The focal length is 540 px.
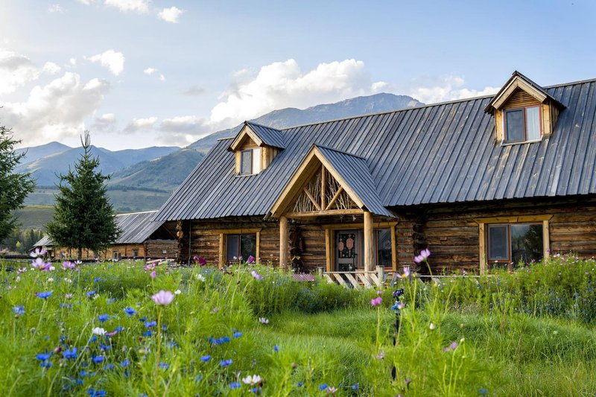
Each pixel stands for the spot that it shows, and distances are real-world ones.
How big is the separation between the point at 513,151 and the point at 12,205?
75.9 feet

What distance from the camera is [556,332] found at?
796 cm

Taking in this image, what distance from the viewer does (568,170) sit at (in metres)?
15.5

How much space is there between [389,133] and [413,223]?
5111 millimetres

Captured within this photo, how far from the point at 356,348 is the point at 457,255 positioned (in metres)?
10.7

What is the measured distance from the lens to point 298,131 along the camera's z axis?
2461 centimetres

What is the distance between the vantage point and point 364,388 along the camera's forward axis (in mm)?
5969

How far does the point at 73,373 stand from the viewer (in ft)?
14.8

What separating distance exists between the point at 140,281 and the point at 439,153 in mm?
11851

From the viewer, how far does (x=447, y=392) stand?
3.66 m

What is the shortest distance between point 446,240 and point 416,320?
14.0m

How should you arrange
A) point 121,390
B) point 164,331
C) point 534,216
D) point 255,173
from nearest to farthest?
point 121,390 → point 164,331 → point 534,216 → point 255,173

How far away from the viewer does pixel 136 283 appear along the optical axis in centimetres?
1068

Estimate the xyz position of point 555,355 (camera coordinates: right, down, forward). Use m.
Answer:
(3.60, 2.20, 7.57)

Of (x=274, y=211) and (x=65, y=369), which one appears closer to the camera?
(x=65, y=369)

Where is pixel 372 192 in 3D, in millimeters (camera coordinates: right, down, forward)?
(2421, -195, 17672)

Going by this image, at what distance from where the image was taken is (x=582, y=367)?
6.93 metres

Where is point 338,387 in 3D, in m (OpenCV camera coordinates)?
(0.36, 1.67, 4.76)

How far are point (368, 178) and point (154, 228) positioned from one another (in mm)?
26304

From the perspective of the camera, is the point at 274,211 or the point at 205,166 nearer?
the point at 274,211

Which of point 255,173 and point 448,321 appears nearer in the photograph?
point 448,321

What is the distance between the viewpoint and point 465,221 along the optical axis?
17.1 m

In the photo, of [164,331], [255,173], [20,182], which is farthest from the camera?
[20,182]
